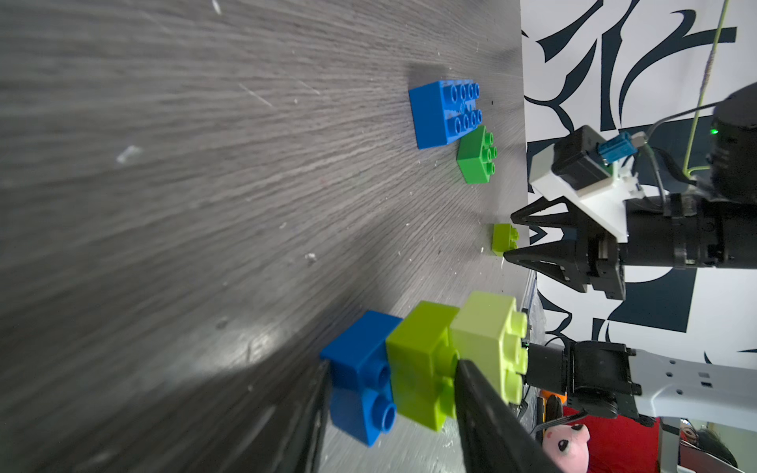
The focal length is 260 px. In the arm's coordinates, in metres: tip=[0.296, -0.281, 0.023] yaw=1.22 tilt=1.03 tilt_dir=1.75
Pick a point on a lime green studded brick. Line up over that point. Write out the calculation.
Lime green studded brick: at (422, 355)
Where the gripper would land: (385, 377)
Gap right in the picture ≈ -0.006 m (as if seen from straight overhead; perspective puts the point's pixel right of the landing spot)
Gap up in the picture ≈ 0.015 m
Picture right, in the arm's axes = (cos(yaw), sin(yaw)) = (cos(1.22), sin(1.22)) = (0.344, 0.939)
Picture up, in the arm's axes = (-sin(yaw), cos(yaw)) = (-0.939, 0.344)
Move = gap right · picture right + gap up · picture up = -0.006 · (0.344, 0.939) + 0.015 · (-0.939, 0.344) = (-0.016, 0.000) m
Target = tip + move = (0.296, -0.281) + (-0.016, 0.000) = (0.280, -0.281) m
Distance to move = √((-0.016)² + 0.000²) = 0.016 m
Lined up before moving (within 0.02 m)? 0.016 < 0.02, so yes
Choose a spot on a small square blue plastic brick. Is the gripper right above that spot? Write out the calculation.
Small square blue plastic brick: at (364, 409)
Where the gripper would land: (385, 377)
Gap right in the picture ≈ -0.018 m
Gap up in the picture ≈ 0.001 m
Picture right, in the arm's axes = (cos(yaw), sin(yaw)) = (cos(1.22), sin(1.22)) = (0.344, 0.939)
Picture up, in the arm's axes = (-sin(yaw), cos(yaw)) = (-0.939, 0.344)
Move = gap right · picture right + gap up · picture up = -0.018 · (0.344, 0.939) + 0.001 · (-0.939, 0.344) = (-0.007, -0.017) m
Target = tip + move = (0.296, -0.281) + (-0.007, -0.017) = (0.289, -0.298) m
Distance to move = √((-0.007)² + (-0.017)²) = 0.018 m
Lined up (within 0.02 m)? 0.018 < 0.02, so yes
